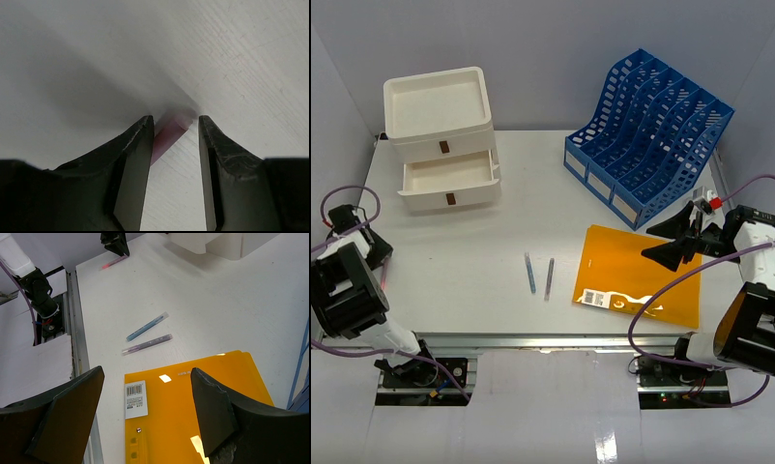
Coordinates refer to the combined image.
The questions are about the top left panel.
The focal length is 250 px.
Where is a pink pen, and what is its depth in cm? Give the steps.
Pixel: (170, 129)
Edge pixels: (157, 127), (173, 143)
Span in pixels = √((173 - 157)² + (143 - 127)²) = 23 px
Physical span ≈ 1.4 cm
Depth = focal length · physical span / span in pixels = 250 · 1.4 / 23 = 15.2 cm
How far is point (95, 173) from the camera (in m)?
0.06
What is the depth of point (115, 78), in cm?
12.8
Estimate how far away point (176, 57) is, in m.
0.13
